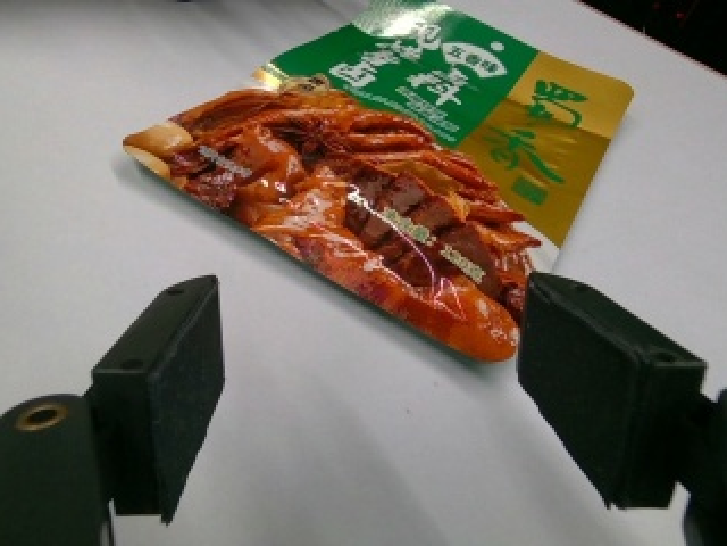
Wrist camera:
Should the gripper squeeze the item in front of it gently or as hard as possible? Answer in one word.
Gently

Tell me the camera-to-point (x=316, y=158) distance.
0.195 m.

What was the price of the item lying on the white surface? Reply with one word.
Unknown

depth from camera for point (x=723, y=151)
0.293 m.

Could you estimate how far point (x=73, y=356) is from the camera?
0.133 m.

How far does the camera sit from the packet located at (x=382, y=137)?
0.213 m.

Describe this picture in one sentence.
A green and gold food packet printed with Chinese characters and a picture of glossy reddish-brown cooked meat lies on a white surface, with two black gripper fingers in the foreground.

